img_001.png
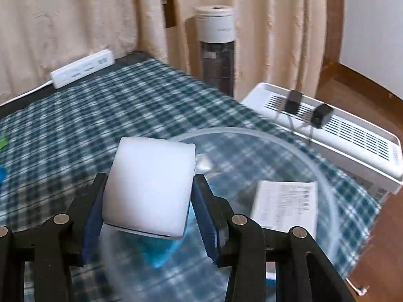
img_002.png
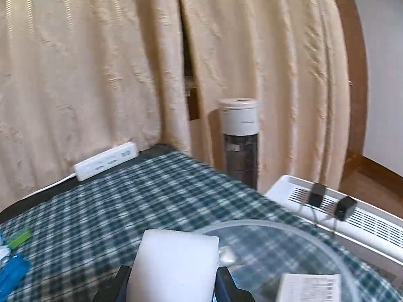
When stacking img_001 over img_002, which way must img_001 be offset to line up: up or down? Down
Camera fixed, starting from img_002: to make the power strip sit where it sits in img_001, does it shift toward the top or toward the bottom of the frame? Toward the top
